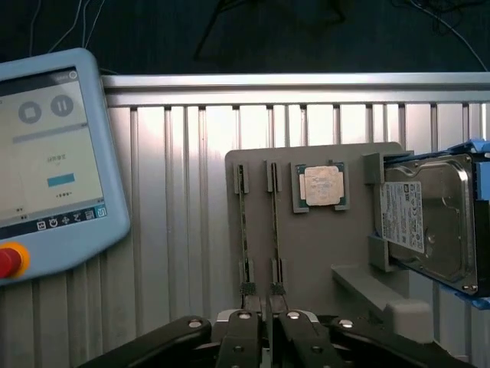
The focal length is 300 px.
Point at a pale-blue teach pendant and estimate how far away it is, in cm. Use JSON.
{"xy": [53, 161], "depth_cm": 31.8}
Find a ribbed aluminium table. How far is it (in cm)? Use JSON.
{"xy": [177, 192], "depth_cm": 35.2}
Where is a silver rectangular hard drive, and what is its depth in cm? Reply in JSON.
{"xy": [425, 221], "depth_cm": 25.1}
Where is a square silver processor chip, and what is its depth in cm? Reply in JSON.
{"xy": [321, 186], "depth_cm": 33.6}
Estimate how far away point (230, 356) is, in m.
0.08
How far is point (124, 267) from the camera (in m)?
0.35
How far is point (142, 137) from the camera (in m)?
0.35
